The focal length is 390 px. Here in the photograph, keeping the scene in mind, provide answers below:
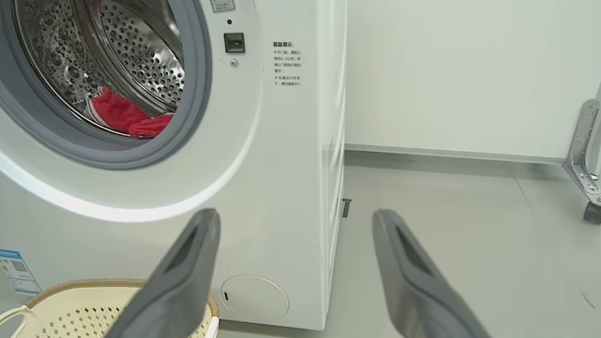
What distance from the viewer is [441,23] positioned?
862 mm

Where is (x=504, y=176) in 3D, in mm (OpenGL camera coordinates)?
(528, -20, -1059)

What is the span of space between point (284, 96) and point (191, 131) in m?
0.130

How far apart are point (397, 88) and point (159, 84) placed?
0.544 meters

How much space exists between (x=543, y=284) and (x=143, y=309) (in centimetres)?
81.8

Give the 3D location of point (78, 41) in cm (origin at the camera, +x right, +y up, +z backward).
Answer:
(-43.2, 24.9, -74.5)

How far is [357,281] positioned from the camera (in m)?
0.727

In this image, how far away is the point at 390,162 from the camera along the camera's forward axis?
3.713 feet

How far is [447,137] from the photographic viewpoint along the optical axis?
3.286 feet

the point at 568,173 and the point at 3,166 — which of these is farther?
the point at 568,173

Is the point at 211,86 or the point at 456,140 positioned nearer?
the point at 211,86

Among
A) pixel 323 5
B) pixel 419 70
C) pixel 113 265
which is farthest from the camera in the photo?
pixel 419 70

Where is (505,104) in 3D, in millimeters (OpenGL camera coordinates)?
(465, 146, -929)

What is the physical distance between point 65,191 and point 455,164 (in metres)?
0.954

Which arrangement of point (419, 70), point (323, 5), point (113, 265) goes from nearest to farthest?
point (323, 5) < point (113, 265) < point (419, 70)

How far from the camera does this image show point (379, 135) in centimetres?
103.4

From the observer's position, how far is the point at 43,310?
50.9 cm

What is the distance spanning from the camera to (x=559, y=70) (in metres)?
0.866

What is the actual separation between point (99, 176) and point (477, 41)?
78.6 centimetres

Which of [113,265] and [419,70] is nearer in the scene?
[113,265]

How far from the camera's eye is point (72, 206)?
53.6cm

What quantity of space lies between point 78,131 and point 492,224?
0.822 metres

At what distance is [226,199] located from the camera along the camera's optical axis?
1.593 ft
